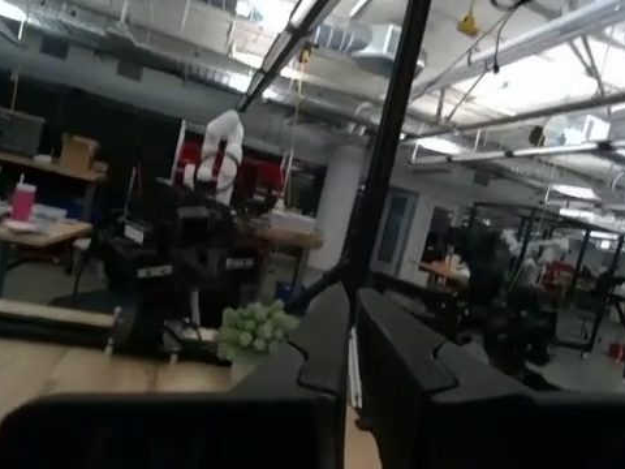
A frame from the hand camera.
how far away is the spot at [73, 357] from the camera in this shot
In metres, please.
Roughly 0.674m.
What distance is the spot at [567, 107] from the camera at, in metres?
Close to 3.789m.
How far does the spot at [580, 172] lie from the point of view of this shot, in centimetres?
About 489.0cm from the camera.
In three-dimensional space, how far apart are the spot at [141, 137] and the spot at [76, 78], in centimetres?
Roughly 102.3cm.
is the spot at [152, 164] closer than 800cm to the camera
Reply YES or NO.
YES.
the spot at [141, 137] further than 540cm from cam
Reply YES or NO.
NO.
